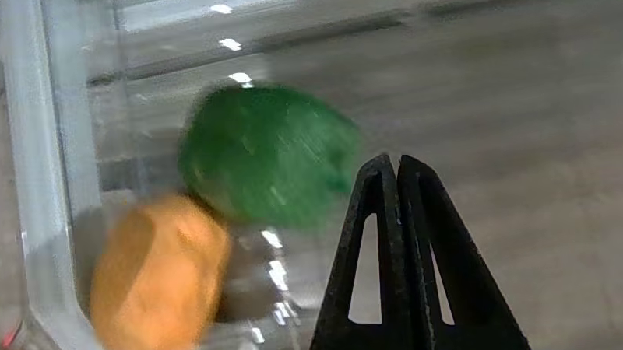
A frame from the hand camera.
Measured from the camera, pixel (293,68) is 14.3 in away.
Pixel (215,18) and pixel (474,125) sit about 7.2 in from each other.
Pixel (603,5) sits 12.6 in from the camera.
